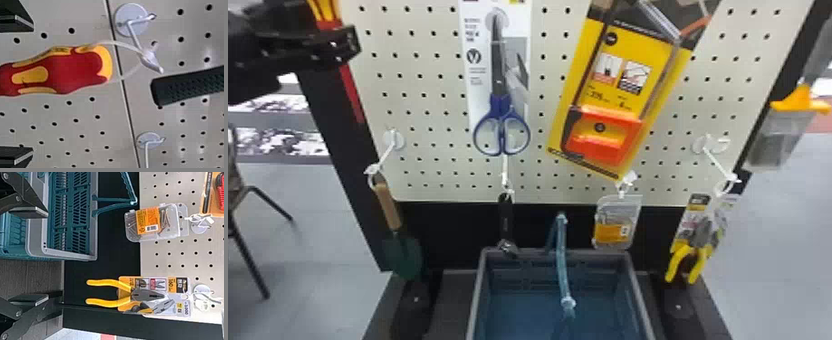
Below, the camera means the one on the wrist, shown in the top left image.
the pegboard at (195, 135) z-depth: 30.2 centimeters
the surface at (93, 148) z-depth: 31.5 centimeters
the red-and-yellow screwdriver at (62, 74) z-depth: 14.0 centimeters
the surface at (30, 87) z-depth: 14.7 centimeters
the surface at (201, 132) z-depth: 29.9 centimeters
